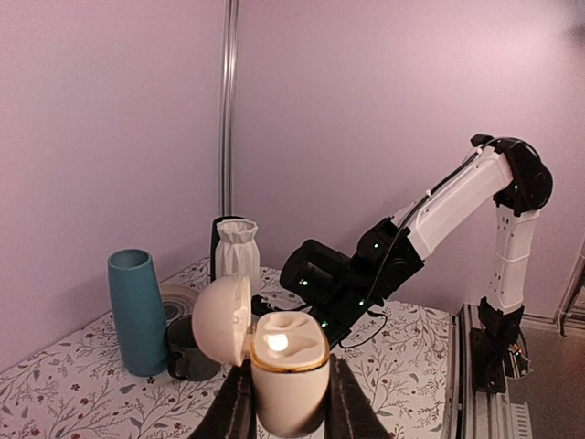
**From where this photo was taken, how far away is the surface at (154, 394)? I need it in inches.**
16.7 inches

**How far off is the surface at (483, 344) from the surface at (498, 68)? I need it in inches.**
23.5 inches

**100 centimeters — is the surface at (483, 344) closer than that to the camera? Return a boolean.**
true

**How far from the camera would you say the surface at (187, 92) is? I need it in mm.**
730 millimeters

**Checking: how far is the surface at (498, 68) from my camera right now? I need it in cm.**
54.1 centimeters

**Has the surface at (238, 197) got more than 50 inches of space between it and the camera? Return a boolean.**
false

